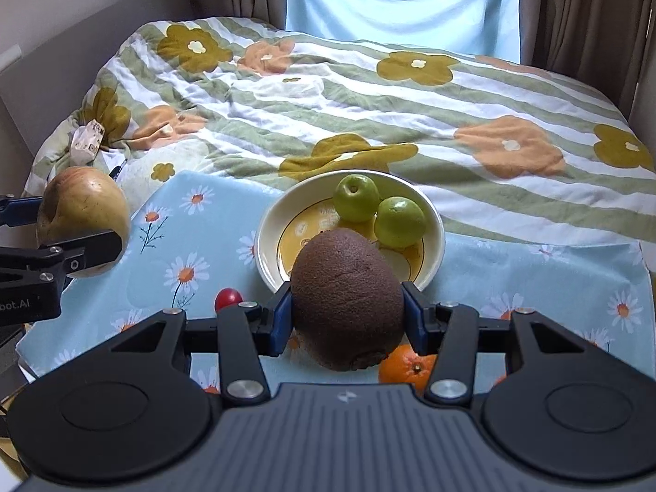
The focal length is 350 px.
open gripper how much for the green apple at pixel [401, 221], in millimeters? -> 52 millimeters
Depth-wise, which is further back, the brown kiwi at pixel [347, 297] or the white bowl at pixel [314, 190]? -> The white bowl, by depth.
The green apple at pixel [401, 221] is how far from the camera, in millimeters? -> Close to 347 millimeters.
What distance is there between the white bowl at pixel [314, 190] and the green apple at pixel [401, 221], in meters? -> I get 0.126 meters.
